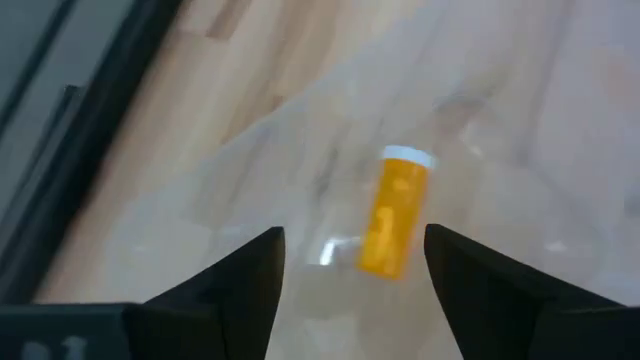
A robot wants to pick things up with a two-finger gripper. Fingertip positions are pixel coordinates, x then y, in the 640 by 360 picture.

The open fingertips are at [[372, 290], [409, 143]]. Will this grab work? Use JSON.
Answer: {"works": true}

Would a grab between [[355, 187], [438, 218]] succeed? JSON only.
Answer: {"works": true}

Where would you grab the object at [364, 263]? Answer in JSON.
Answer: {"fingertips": [[352, 205], [435, 225]]}

